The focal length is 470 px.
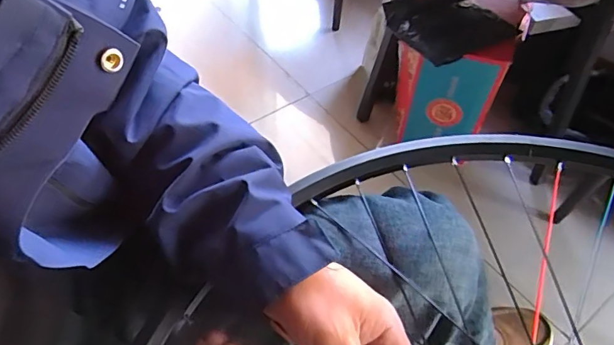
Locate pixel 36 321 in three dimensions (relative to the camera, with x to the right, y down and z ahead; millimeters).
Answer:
(-182, 100, 319)

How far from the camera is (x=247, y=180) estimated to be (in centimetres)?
33.4

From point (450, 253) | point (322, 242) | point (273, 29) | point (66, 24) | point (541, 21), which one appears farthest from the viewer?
point (273, 29)

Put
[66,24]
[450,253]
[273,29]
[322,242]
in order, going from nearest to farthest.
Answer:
[66,24] < [322,242] < [450,253] < [273,29]

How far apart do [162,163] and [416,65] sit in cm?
70.1

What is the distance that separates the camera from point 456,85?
91.3 cm

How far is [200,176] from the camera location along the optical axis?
35.3 centimetres

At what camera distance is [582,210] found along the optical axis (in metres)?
0.948

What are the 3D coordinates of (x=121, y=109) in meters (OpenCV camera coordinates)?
(-0.143, -0.048, 0.358)

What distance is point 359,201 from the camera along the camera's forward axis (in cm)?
40.7

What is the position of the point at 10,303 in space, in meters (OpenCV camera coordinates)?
(-0.187, 0.083, 0.299)

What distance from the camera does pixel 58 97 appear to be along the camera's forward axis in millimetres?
211

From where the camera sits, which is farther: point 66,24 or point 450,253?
point 450,253

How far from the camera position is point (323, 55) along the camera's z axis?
4.757 feet

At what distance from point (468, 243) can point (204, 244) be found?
0.690 ft

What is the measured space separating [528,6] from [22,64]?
3.556 ft

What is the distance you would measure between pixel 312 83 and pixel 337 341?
1.274m

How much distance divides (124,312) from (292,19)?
172.8 centimetres

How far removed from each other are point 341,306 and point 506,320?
577 mm

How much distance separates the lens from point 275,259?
1.009 ft

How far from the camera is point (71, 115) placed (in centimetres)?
21.7

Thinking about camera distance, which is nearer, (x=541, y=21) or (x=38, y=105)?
(x=38, y=105)
